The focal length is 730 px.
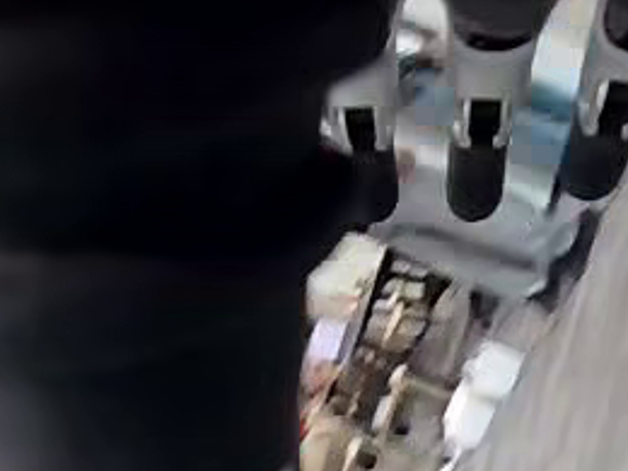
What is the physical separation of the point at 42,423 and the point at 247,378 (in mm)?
23

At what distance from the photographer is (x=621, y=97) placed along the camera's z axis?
4.43 inches

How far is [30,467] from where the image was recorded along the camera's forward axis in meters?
0.09

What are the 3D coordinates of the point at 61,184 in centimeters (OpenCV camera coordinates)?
(-2.2, -0.4, 7.0)

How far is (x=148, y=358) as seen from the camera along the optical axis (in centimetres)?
8.3

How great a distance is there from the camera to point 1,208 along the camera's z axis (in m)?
0.07

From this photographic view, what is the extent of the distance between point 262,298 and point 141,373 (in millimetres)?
16

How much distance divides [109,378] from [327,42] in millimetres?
44

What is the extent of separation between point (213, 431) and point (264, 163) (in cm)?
3.8

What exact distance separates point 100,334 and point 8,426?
2.0 centimetres

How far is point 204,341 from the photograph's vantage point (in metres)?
0.08

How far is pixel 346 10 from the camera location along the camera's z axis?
6.8 cm

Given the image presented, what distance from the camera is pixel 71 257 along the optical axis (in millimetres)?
75

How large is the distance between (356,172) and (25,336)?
39 mm

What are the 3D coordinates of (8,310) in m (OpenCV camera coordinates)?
(-0.030, 0.008, 0.078)

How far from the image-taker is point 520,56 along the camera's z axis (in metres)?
0.11

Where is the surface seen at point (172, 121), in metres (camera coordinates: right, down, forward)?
(-0.012, -0.010, 0.068)

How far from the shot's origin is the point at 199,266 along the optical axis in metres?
0.08
